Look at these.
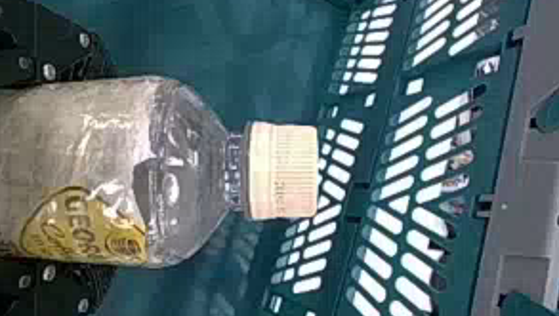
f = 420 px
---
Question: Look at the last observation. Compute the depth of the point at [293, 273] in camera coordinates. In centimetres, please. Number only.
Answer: 32.9

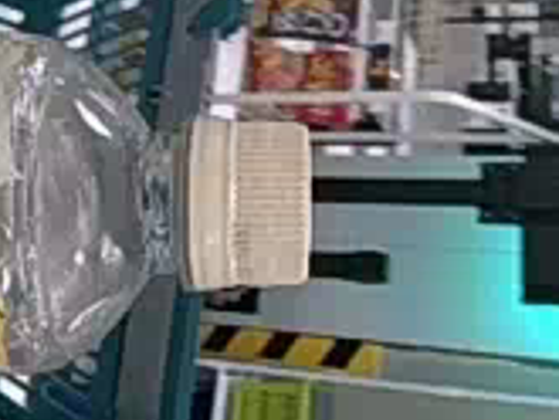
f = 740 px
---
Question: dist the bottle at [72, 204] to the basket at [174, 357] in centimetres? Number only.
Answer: 28.4

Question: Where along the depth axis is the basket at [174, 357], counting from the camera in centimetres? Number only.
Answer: 39.8

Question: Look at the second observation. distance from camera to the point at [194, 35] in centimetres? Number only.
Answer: 43.5

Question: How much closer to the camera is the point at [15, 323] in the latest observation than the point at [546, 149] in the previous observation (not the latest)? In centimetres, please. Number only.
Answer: 6.5

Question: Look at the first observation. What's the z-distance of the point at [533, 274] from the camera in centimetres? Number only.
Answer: 17.1

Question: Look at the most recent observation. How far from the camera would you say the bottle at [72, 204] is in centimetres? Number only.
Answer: 12.6

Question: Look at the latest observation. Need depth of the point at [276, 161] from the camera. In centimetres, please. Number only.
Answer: 13.8

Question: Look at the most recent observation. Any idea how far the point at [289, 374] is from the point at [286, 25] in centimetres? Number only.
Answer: 90.1

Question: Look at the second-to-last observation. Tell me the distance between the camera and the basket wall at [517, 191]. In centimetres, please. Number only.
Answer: 18.8

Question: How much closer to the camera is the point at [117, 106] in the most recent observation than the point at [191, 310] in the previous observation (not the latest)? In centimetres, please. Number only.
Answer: 19.4

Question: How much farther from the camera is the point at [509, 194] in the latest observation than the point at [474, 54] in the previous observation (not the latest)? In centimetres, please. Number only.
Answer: 105.0

